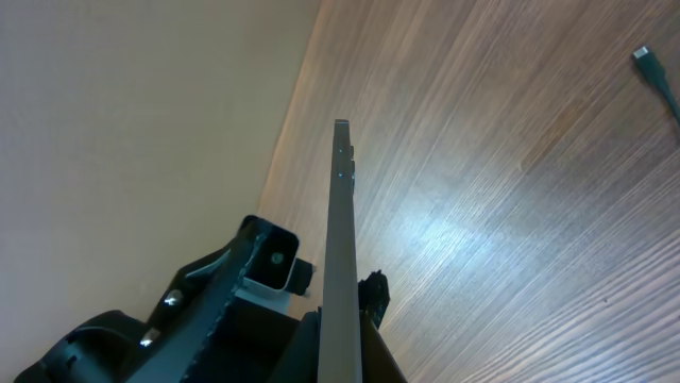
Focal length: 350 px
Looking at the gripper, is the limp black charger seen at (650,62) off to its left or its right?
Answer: right
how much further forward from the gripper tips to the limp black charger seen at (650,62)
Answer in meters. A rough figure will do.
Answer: 0.24 meters
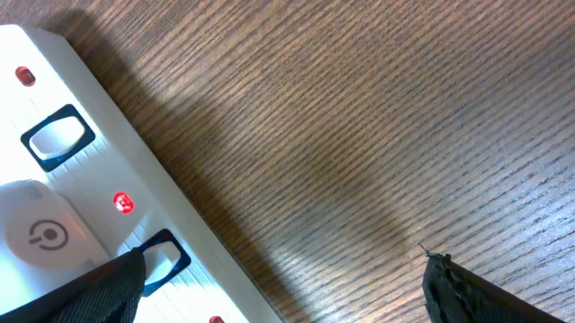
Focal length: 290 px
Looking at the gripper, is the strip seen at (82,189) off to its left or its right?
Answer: left
